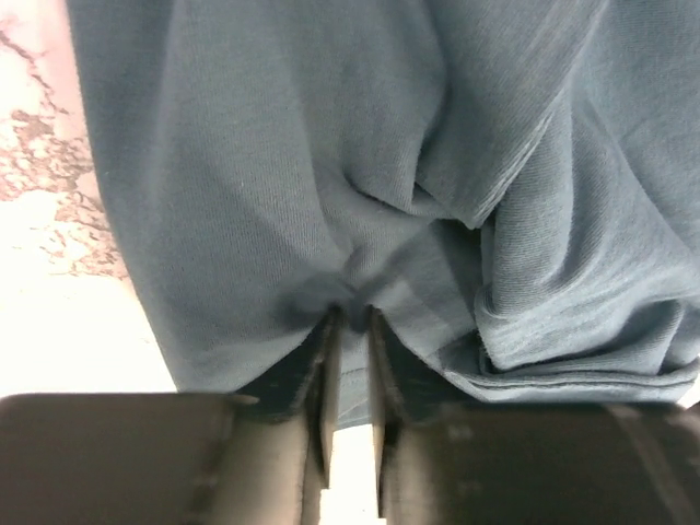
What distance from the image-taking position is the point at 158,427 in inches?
1.28

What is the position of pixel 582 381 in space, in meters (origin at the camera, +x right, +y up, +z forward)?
(0.088, -0.046, 0.166)

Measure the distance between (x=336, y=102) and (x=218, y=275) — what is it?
59 millimetres

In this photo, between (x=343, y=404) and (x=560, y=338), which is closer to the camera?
(x=560, y=338)

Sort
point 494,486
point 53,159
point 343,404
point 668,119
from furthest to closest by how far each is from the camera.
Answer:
point 343,404, point 668,119, point 53,159, point 494,486

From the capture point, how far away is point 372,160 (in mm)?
121

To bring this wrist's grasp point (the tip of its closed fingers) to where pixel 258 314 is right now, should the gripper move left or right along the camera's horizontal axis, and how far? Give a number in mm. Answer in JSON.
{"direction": "left", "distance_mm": 29}

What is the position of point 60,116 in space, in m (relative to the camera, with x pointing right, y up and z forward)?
(-0.072, 0.036, 0.103)

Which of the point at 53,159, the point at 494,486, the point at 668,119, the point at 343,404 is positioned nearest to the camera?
the point at 494,486

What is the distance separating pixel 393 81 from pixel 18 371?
0.143 metres

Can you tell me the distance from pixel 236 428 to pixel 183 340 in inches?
4.21

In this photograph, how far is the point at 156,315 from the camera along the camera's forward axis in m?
0.130

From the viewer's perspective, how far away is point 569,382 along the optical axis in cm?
16.5

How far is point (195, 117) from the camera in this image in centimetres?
10.1

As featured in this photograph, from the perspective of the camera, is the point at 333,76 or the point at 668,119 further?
the point at 668,119

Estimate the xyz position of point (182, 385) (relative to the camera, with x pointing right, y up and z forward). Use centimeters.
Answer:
(-5.9, -4.1, 14.5)

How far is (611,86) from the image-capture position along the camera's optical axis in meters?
0.127

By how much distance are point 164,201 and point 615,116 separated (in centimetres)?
13.5

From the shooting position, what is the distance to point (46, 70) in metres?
0.097

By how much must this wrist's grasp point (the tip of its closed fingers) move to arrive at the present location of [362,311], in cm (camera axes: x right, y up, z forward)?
(0.4, 0.2, 0.2)

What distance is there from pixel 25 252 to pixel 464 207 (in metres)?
0.120

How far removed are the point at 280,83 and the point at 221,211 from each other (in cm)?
3.7

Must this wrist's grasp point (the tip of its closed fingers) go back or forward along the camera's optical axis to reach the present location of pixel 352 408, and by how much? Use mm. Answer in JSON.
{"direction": "forward", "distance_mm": 30}

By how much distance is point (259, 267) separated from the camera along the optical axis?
127mm

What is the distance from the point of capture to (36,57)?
0.096m

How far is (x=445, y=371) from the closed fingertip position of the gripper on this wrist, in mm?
46

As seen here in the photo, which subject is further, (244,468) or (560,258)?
(560,258)
